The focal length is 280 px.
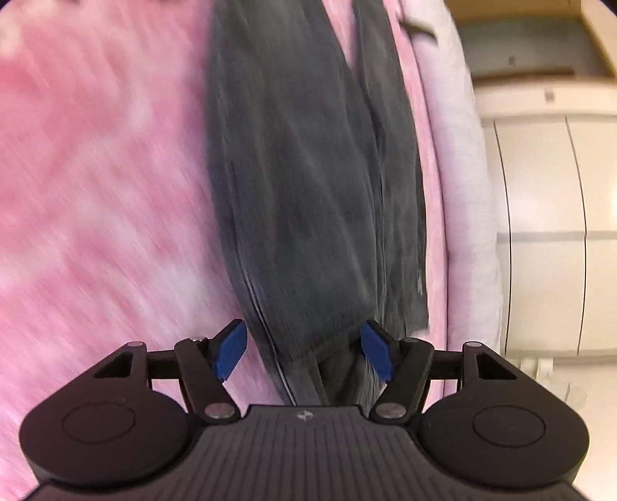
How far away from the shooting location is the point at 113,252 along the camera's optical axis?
0.329ft

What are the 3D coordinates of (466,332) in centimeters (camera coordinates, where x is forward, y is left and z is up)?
(70.3, -46.3, -20.1)

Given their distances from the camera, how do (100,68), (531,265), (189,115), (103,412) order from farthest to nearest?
(531,265), (189,115), (100,68), (103,412)

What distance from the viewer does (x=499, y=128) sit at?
1633 mm

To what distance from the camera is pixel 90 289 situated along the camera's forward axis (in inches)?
3.58

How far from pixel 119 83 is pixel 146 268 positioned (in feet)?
0.302

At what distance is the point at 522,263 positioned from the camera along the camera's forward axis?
1.589 metres

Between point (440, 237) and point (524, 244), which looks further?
point (524, 244)

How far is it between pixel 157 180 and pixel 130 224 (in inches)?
1.00

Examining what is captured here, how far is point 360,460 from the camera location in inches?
1.67

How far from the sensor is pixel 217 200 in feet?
0.489

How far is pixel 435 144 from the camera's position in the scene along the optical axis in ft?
2.382

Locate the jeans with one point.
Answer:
[301, 193]

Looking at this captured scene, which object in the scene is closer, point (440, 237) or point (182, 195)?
point (182, 195)

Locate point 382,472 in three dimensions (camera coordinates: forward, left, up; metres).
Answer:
(0.039, -0.014, -0.037)

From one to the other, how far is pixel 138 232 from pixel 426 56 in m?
1.014

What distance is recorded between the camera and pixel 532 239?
154.4 centimetres

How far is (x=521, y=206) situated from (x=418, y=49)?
4.974 ft
